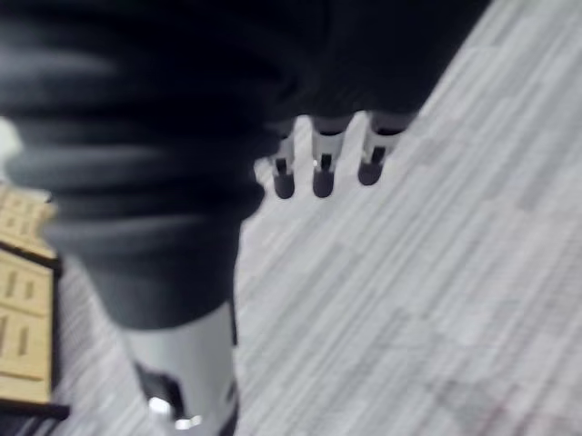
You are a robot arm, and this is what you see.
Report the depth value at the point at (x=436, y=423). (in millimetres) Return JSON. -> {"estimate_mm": 437}
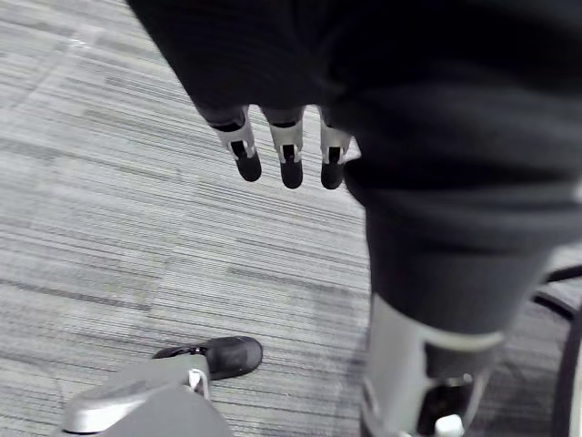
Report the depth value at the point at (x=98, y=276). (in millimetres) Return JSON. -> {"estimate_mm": 508}
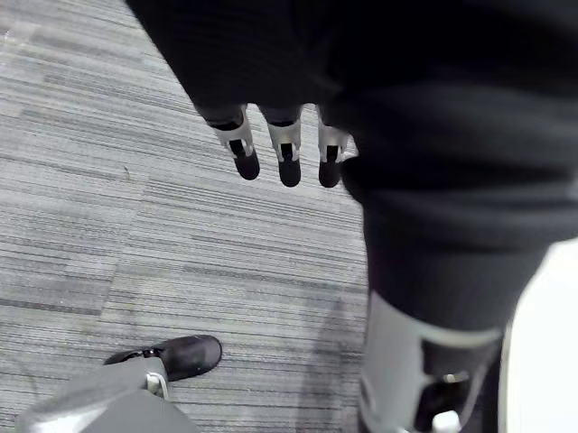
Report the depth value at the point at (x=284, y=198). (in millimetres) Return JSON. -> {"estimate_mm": 617}
